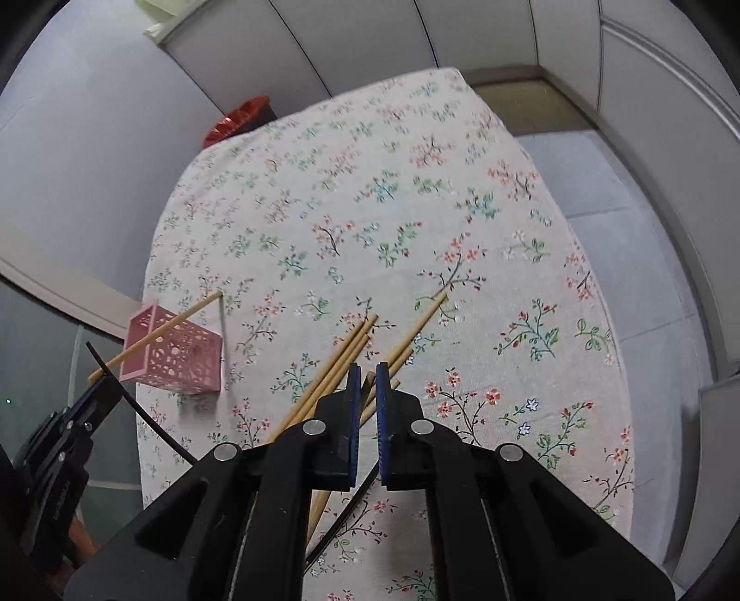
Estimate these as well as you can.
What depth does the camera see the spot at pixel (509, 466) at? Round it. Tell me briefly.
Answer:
The spot at pixel (509, 466) appears at a camera distance of 6 centimetres.
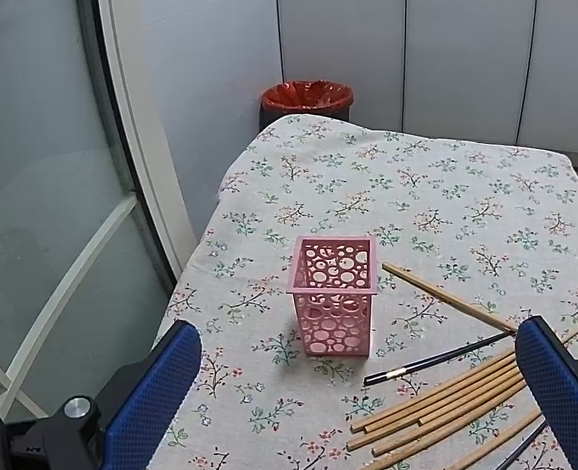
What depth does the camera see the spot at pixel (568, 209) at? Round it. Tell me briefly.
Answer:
The spot at pixel (568, 209) appears at a camera distance of 50 centimetres.
